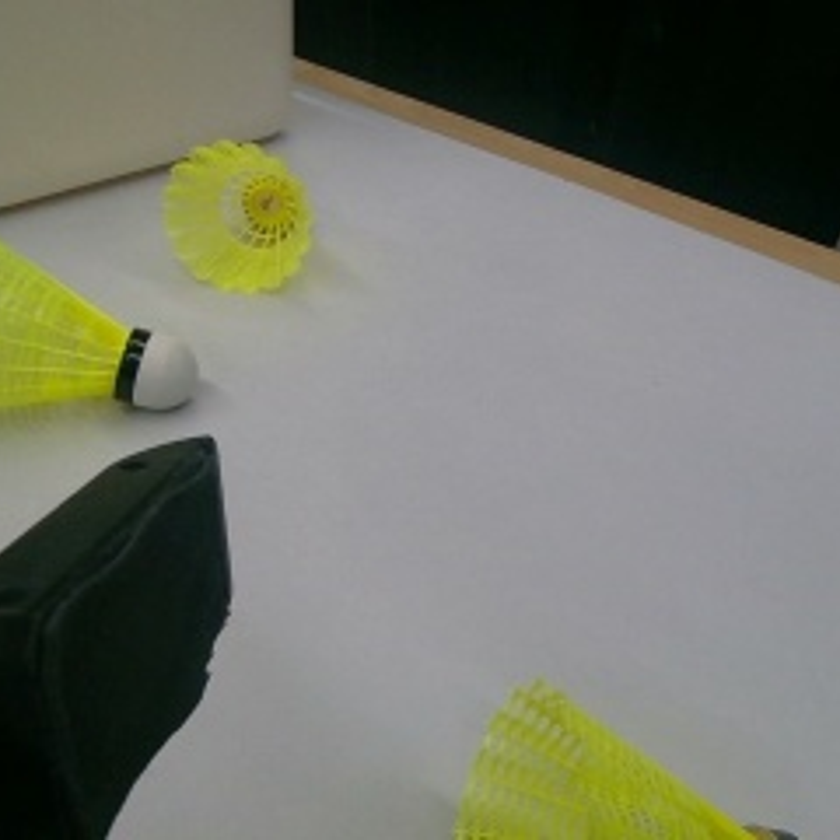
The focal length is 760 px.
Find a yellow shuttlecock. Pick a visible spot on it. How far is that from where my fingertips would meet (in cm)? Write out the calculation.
Where the fingertips would meet: at (548, 464), depth ≈ 11.2 cm
Yellow shuttlecock: at (239, 218), depth ≈ 32.2 cm
Forward = object depth - fingertip depth = 32.2 - 11.2 = 21.0 cm
Right of the fingertips ≈ -11.4 cm
Down from the fingertips ≈ -9.2 cm
Total distance = √(forward² + right² + down²) = √(21.0² + (-11.4)² + (-9.2)²) = 25.6 cm
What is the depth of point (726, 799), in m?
0.19
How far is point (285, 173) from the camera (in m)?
0.32
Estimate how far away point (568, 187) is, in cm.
48.5
